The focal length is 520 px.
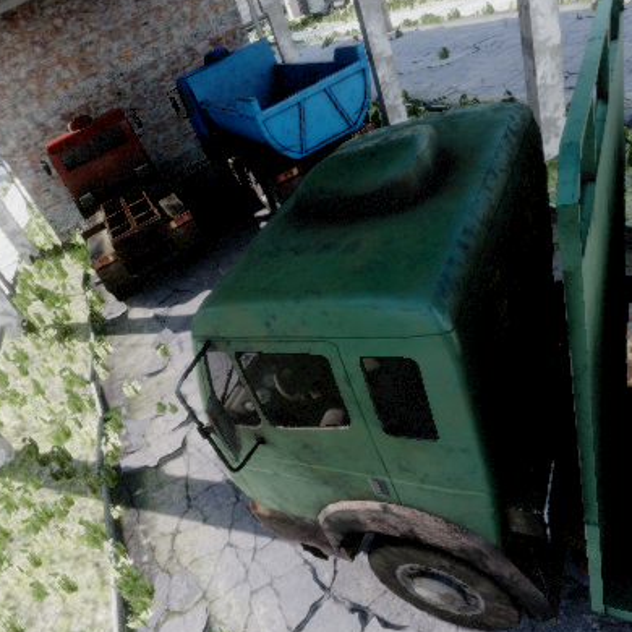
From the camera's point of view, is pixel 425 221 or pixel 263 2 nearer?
pixel 425 221

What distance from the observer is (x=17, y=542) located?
739 cm

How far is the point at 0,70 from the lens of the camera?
17.8 m

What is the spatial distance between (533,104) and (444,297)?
33.1ft

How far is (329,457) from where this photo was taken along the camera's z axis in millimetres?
3682

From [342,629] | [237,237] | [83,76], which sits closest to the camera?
[342,629]

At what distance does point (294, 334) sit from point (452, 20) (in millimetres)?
29257

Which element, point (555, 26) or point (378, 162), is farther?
point (555, 26)

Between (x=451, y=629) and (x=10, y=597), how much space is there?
583 cm

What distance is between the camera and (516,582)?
3.62m

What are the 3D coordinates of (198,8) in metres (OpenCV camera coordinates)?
(-4.55, -11.53, 19.83)

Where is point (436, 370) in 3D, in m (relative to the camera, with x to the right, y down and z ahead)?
(0.61, 0.29, 2.76)

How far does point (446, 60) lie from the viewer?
2128cm

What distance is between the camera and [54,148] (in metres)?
16.2

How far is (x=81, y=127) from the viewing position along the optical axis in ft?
54.4

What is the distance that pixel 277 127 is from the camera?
11770 mm

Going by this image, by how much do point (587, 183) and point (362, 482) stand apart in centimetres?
236

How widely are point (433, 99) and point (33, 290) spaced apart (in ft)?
48.5

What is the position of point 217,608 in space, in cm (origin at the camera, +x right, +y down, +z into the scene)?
(-112, 330, 557)

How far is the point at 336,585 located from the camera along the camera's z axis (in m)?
5.27

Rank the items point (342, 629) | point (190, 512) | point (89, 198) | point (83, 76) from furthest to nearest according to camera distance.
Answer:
point (83, 76) → point (89, 198) → point (190, 512) → point (342, 629)

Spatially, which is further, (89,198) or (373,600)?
(89,198)

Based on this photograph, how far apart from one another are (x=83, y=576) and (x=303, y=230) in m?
5.81
